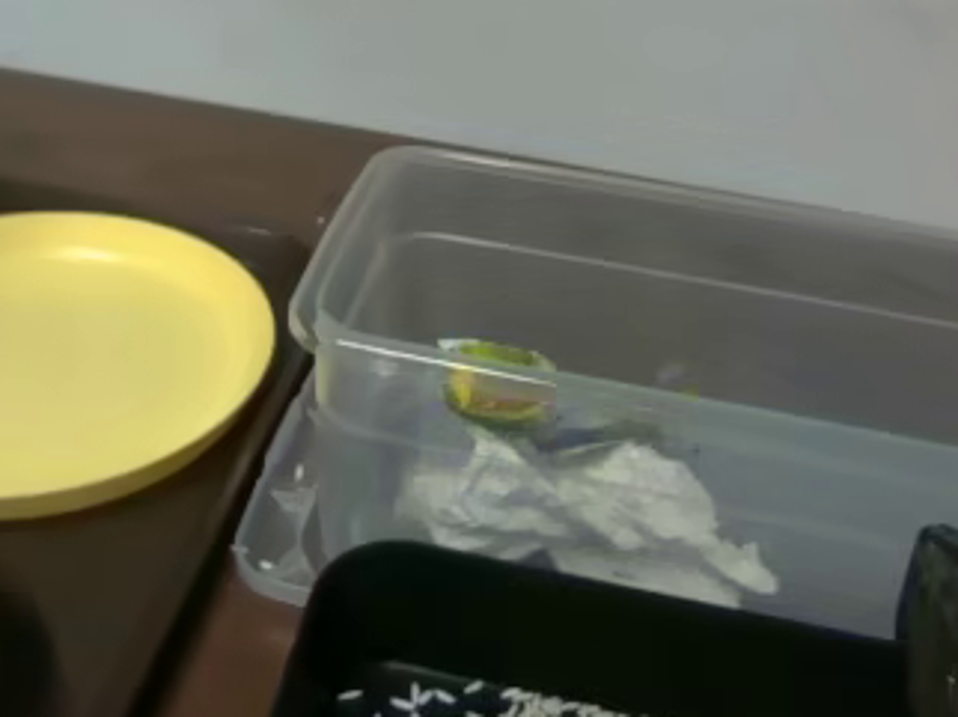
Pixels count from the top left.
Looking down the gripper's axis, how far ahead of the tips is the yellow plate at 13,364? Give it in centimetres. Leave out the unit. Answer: 25.6
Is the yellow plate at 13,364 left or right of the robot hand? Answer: left
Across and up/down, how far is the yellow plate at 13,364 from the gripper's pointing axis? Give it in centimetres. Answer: 15.6 to the left, 12.1 down
